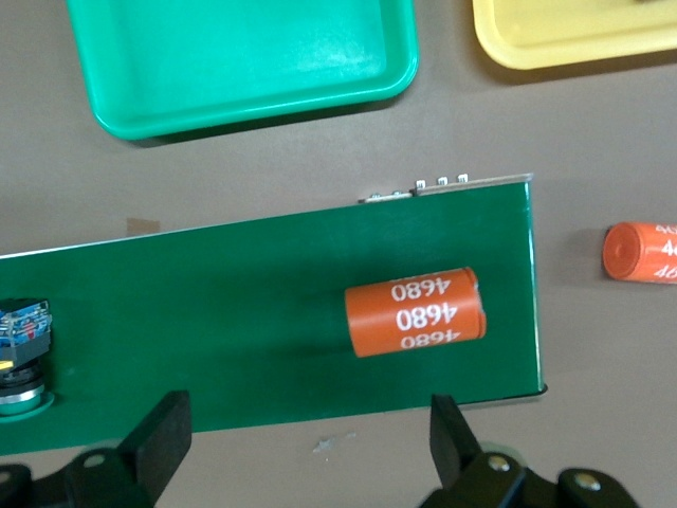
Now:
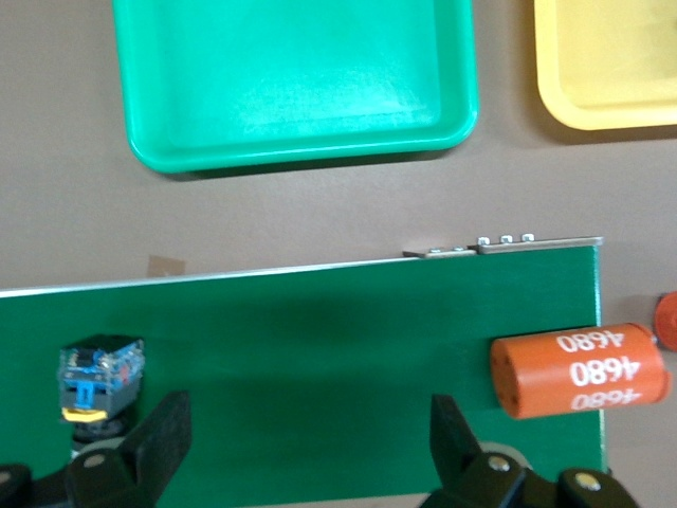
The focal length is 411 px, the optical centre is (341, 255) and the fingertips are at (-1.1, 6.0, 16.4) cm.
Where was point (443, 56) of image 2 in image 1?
[384, 5]
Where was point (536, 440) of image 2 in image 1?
[475, 367]
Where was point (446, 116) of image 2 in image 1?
[391, 65]
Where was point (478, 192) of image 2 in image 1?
[427, 138]
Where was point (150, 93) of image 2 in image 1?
[108, 65]
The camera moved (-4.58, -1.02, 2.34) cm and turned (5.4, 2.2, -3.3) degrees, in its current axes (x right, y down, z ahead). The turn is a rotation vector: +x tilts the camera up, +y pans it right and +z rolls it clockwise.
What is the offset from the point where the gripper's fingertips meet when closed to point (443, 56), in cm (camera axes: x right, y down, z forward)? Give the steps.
Same point in image 1: (384, 5)
Lens distortion: small
Without the rotation = (384, 5) rotated by (-5.4, -2.2, 3.3) degrees = (379, 58)
Parallax in x = 379 − 443 = -64 px
Pixels from centre = 379 − 341 = 38 px
Depth = (focal length × move right − pixels from centre × move ahead) ÷ parallax = (411 × (-4.58) − 38 × 2.34) ÷ (-64) = (-1882.38 − 88.92) ÷ (-64) = -1971.3 ÷ (-64) = 30.8 cm
Right of the camera ≈ 7.8 cm
Down from the camera ≈ -15.1 cm
Offset = (right, down, depth) − fingertips = (7.8, -15.1, 30.8) − (-1.1, 6.0, 16.4) = (8.9, -21.1, 14.4) cm
Between the fingers? no
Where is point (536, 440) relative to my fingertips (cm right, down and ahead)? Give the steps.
Same point in image 1: (475, 367)
Lens distortion: small
Without the rotation = (475, 367) rotated by (-5.4, -2.2, 3.3) degrees = (454, 416)
Parallax in x = 454 − 536 = -82 px
Pixels from centre = 454 − 341 = 113 px
Depth = (focal length × move right − pixels from centre × move ahead) ÷ parallax = (411 × (-4.58) − 113 × 2.34) ÷ (-82) = (-1882.38 − 264.42) ÷ (-82) = -2146.8 ÷ (-82) = 26.2 cm
Right of the camera ≈ 12.6 cm
Down from the camera ≈ 11.9 cm
Offset = (right, down, depth) − fingertips = (12.6, 11.9, 26.2) − (-1.1, 6.0, 16.4) = (13.7, 5.9, 9.8) cm
Between the fingers? no
